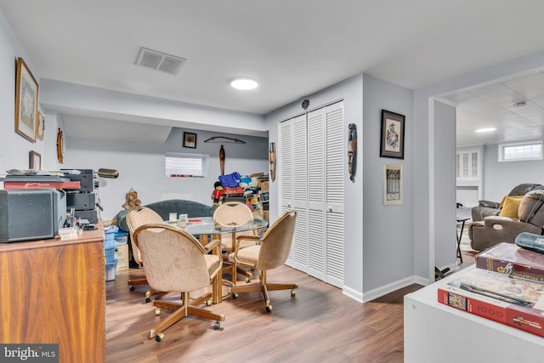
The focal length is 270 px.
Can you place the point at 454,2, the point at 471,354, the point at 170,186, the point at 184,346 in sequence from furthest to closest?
1. the point at 170,186
2. the point at 184,346
3. the point at 454,2
4. the point at 471,354

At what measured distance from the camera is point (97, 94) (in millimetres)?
3133

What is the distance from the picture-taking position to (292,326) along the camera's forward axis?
7.53ft

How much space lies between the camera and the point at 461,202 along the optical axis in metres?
8.32

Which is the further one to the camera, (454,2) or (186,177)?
(186,177)

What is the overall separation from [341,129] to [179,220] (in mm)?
2280

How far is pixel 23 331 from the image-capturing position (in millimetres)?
1256

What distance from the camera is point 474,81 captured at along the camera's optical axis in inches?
109

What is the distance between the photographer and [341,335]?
216cm

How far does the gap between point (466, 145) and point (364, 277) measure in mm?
7556

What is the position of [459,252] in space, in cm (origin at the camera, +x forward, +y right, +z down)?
(405, 282, 108)

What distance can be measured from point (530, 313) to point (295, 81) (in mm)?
2756

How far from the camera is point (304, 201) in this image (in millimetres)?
3609

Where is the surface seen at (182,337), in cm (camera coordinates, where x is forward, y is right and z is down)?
(214, -71, 124)

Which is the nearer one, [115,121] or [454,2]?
[454,2]

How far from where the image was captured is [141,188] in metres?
4.54

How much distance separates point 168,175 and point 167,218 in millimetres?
763

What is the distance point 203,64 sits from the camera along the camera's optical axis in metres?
2.57

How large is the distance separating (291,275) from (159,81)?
9.27 feet

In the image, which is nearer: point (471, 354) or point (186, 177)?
point (471, 354)

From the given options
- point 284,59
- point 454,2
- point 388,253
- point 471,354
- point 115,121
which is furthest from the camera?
point 115,121

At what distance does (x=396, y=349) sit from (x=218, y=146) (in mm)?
4307

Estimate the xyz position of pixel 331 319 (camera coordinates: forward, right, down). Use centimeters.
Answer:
(241, 53, 124)
